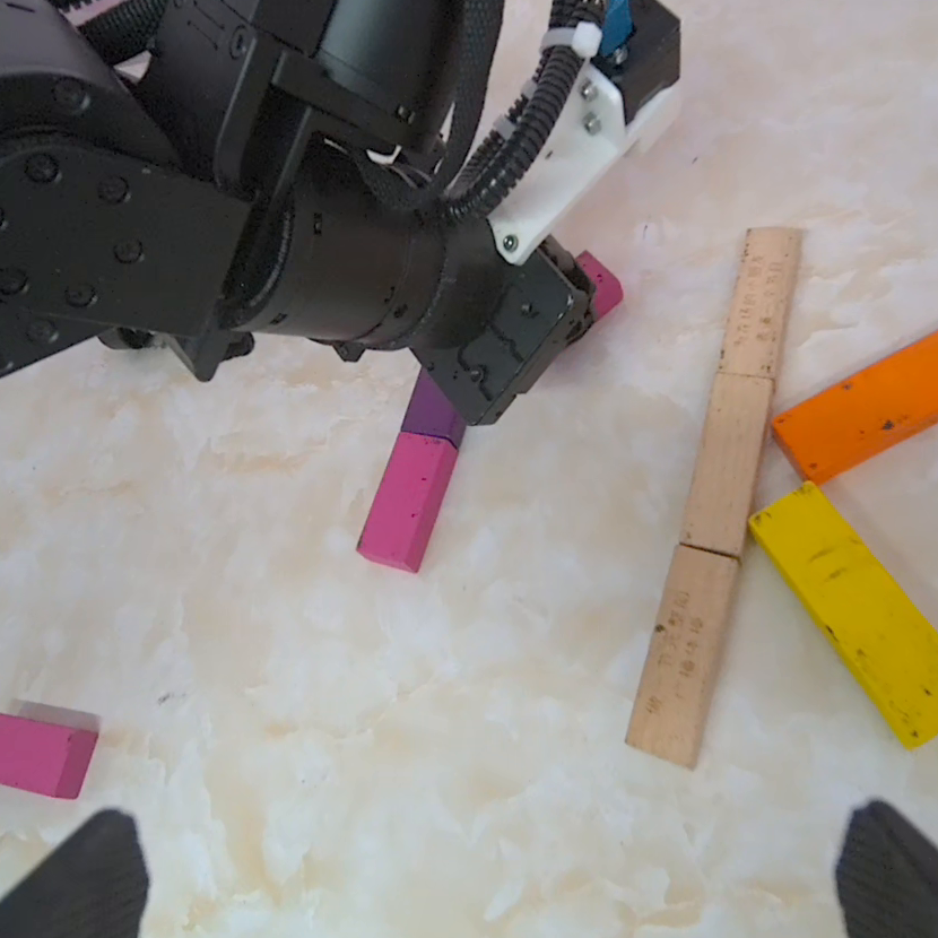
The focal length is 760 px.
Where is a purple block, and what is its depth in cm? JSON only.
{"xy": [428, 419], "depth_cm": 37.8}
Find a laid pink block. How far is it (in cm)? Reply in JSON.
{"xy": [36, 758], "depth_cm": 36.8}
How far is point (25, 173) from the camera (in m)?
0.147
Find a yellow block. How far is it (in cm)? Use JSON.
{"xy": [895, 654], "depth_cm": 26.7}
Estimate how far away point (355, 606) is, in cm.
36.4
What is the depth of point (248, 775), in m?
0.345
